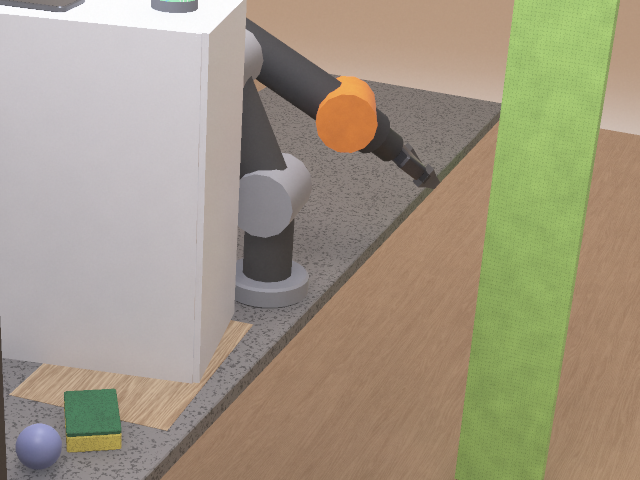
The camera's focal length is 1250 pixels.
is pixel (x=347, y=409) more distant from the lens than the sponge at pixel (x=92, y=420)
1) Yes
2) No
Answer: 1) Yes
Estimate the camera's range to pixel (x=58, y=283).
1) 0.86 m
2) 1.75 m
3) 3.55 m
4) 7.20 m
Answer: 2) 1.75 m
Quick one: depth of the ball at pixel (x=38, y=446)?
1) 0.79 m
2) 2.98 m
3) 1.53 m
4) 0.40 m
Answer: 3) 1.53 m
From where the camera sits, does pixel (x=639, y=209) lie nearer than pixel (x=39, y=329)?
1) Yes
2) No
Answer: 2) No
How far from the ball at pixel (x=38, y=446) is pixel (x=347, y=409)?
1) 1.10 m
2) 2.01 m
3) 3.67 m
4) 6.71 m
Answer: 2) 2.01 m
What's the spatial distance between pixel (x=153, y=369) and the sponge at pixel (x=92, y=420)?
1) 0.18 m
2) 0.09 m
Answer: 1) 0.18 m
